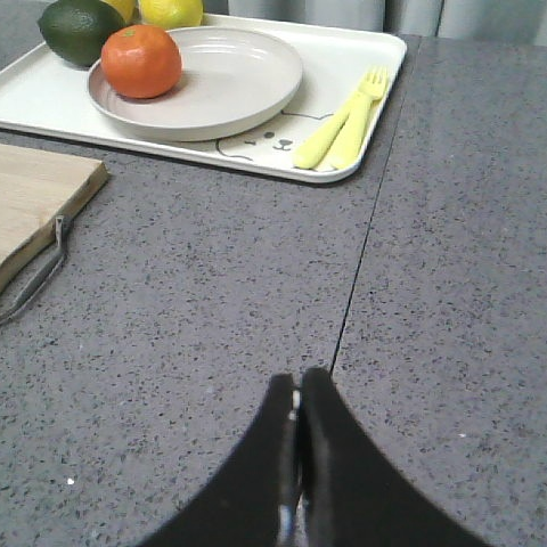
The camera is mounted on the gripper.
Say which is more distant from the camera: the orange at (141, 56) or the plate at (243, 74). plate
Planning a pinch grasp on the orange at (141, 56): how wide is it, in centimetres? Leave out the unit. 7.0
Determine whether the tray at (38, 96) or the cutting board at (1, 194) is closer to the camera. cutting board
